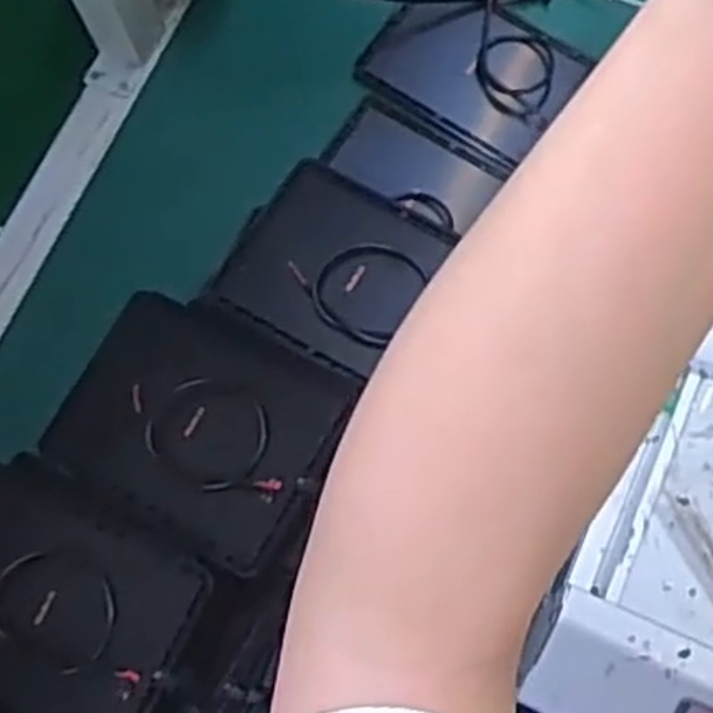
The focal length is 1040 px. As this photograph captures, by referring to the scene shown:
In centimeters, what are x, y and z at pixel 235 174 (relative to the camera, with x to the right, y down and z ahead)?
(-9.9, -14.9, 85.6)

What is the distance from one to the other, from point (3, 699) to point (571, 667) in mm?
319

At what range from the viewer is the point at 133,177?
83.9cm

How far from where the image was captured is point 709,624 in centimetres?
54.5

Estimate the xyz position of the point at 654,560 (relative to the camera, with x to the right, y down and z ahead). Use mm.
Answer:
(160, 109, 556)

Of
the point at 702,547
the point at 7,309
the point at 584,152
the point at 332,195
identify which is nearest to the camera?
the point at 584,152

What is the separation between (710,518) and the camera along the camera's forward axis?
0.558 m

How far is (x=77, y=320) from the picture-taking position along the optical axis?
81.7 cm

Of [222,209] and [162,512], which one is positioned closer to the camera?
[162,512]

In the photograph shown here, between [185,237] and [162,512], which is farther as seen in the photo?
[185,237]

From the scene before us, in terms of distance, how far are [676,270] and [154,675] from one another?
441 mm

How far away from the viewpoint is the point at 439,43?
2.794 feet

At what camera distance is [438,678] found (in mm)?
244

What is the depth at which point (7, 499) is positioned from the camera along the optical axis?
25.16 inches

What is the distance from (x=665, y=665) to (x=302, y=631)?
1.112 feet

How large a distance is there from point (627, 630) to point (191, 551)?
249mm

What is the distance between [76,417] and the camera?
0.655 m

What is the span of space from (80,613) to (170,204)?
1.170 feet

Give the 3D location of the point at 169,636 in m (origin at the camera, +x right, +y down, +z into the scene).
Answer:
(-0.103, 0.155, 0.592)

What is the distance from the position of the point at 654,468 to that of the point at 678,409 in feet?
0.119

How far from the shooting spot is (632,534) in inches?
22.06

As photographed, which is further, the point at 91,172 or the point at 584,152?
the point at 91,172

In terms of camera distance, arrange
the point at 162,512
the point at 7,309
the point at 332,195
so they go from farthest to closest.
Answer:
the point at 7,309 → the point at 332,195 → the point at 162,512
